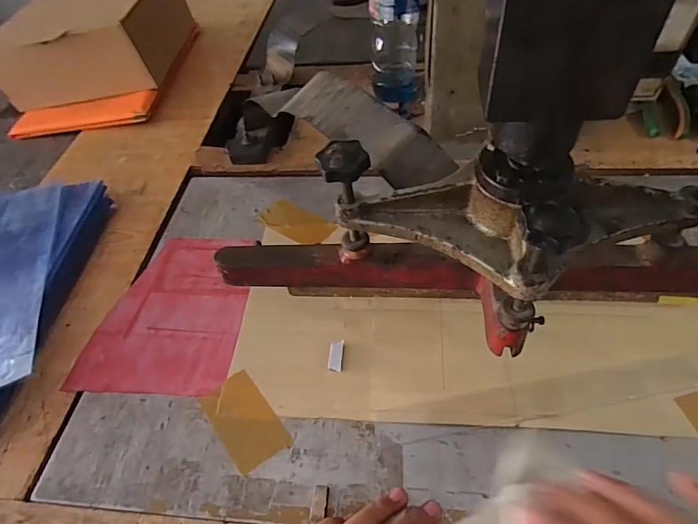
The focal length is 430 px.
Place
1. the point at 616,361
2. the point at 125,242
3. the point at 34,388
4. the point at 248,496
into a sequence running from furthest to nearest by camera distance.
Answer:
1. the point at 125,242
2. the point at 34,388
3. the point at 616,361
4. the point at 248,496

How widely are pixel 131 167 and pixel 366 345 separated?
457mm

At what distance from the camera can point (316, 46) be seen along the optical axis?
2.584ft

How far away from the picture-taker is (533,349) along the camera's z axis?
38.5 cm

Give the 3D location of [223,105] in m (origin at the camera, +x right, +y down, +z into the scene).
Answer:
(-0.206, -0.256, 0.711)

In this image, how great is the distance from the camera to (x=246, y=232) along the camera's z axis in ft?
1.702

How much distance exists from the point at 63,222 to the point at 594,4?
55.5 cm

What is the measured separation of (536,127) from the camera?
233 mm

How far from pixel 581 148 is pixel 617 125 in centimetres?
6.8

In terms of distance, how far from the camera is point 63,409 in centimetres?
40.0

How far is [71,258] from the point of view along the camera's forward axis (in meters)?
0.493

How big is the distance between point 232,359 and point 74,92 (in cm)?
58.2

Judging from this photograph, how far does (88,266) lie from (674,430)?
601mm

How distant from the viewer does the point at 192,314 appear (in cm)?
44.8

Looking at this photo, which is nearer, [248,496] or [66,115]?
[248,496]

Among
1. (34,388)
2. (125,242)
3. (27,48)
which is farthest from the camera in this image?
(27,48)

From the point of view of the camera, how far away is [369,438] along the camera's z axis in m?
0.351

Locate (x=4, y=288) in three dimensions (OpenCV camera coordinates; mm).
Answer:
(-371, 29, 468)

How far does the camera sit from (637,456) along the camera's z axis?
32.3cm

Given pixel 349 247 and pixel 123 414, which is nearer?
pixel 349 247

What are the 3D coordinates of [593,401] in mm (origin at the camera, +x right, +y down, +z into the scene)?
(204, 117, 351)

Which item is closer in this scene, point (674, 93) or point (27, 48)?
point (674, 93)

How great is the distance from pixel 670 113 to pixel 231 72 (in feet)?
2.257
